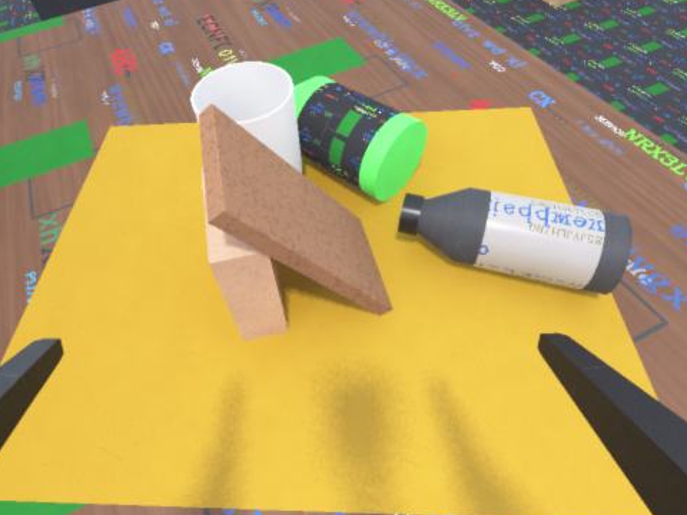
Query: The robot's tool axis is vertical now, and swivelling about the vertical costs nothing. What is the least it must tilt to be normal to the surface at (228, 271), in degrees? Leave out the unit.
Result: 90
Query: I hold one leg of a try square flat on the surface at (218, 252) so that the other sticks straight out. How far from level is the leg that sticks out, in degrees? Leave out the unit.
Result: 89
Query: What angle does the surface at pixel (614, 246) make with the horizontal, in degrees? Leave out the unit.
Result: 30
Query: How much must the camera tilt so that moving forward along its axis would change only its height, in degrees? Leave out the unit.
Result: 35
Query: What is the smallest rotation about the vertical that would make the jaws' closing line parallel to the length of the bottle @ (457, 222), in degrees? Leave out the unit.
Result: 20
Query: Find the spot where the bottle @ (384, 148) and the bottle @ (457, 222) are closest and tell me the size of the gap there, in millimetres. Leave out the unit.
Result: 22
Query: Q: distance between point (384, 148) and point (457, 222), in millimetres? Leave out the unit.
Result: 75
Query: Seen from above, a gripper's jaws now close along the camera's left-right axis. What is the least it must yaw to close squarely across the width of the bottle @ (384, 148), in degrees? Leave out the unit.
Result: 48
